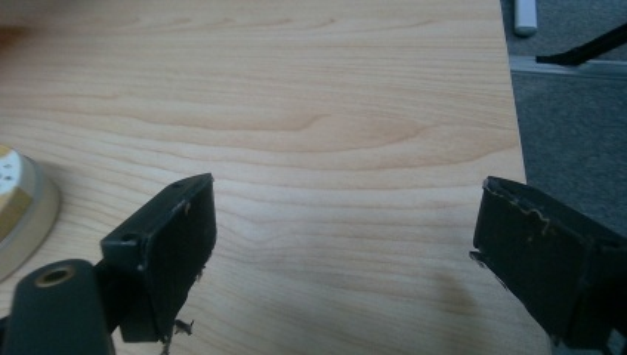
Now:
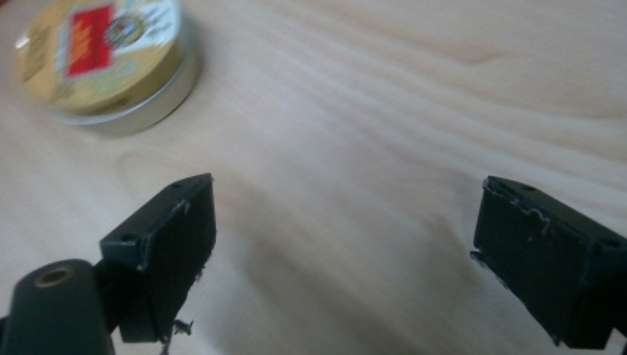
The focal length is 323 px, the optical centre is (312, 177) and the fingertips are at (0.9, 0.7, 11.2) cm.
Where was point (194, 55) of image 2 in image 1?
[51, 192]
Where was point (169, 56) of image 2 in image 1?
[13, 201]
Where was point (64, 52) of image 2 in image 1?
out of view
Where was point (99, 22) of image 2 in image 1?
out of view
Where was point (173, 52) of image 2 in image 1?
[19, 196]
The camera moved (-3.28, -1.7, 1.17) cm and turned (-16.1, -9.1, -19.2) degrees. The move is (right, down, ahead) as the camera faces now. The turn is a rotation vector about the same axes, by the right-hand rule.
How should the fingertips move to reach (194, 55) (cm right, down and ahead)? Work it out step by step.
In image 1: (51, 192)
Lens distortion: small
Without the rotation = (51, 192) rotated by (16.1, 9.1, 19.2) degrees = (137, 29)
Shift in x = 137 - 194 = -57 px
Pixels from centre = 137 - 312 = -175 px
Depth = (focal length * move right - pixels from centre * move ahead) / shift = (323 * (-3.28) - (-175) * 1.17) / (-57) = (-1059.44 - (-204.75)) / (-57) = -854.69 / (-57) = 15.0 cm
Right of the camera = (x - centre x) * depth / focal length = (194 - 312) * 15.0 / 323 = -5.5 cm
Down from the camera = (y - centre y) * depth / focal length = (55 - 177) * 15.0 / 323 = -5.7 cm
From the fingertips = (right, down, depth) - fingertips = (-5.5, -5.7, 15.0) - (0.9, 0.7, 11.2) = (-6.4, -6.4, 3.8) cm
Between the fingers? no
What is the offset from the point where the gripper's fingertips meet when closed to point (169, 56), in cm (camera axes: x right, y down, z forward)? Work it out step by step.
In image 1: (13, 201)
Lens distortion: small
Without the rotation = (13, 201) rotated by (16.1, 9.1, 19.2) degrees = (105, 27)
Shift in x = 105 - 169 = -64 px
Pixels from centre = 105 - 312 = -207 px
Depth = (focal length * move right - pixels from centre * move ahead) / shift = (323 * (-3.28) - (-207) * 1.17) / (-64) = (-1059.44 - (-242.19)) / (-64) = -817.25 / (-64) = 12.8 cm
Right of the camera = (x - centre x) * depth / focal length = (169 - 312) * 12.8 / 323 = -5.7 cm
Down from the camera = (y - centre y) * depth / focal length = (56 - 177) * 12.8 / 323 = -4.8 cm
From the fingertips = (right, down, depth) - fingertips = (-5.7, -4.8, 12.8) - (0.9, 0.7, 11.2) = (-6.6, -5.5, 1.6) cm
Between the fingers? no
